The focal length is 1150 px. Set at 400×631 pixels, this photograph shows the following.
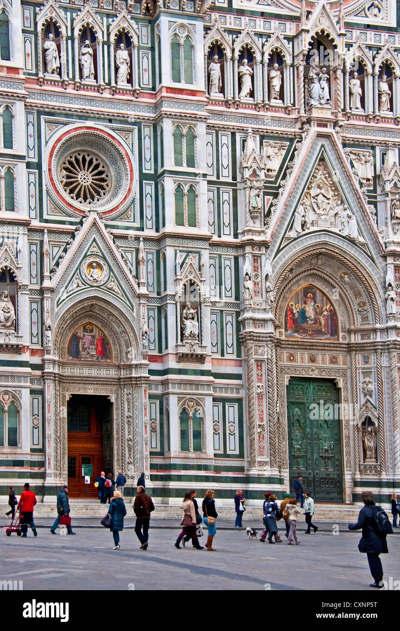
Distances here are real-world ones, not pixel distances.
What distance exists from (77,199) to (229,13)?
9509mm

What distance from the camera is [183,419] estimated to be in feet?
127

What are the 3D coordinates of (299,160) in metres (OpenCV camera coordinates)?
(3.66, -5.68, 42.06)

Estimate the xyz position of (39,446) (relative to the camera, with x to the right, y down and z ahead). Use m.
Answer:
(-5.14, 4.18, 36.69)

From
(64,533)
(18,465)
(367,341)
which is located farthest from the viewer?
(367,341)

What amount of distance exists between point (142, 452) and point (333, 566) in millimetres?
15928

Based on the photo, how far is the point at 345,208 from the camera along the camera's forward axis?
140 ft

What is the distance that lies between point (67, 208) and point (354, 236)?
10814mm

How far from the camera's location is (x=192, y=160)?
40.5 metres

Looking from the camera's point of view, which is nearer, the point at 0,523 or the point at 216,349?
the point at 0,523

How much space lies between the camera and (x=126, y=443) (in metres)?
38.1

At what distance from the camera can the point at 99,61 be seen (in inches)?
1578

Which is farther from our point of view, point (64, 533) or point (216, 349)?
point (216, 349)

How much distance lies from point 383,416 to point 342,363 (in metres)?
2.53

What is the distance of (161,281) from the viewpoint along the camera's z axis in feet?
130

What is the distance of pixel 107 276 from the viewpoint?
38.7 meters

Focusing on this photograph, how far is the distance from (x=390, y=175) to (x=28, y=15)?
14.5 meters

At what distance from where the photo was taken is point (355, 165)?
143 ft

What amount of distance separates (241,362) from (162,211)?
235 inches

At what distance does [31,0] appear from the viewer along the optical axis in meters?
39.3

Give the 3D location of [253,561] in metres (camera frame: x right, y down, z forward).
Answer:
(1.06, 4.90, 22.81)

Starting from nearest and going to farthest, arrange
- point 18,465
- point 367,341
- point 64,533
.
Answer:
point 64,533, point 18,465, point 367,341
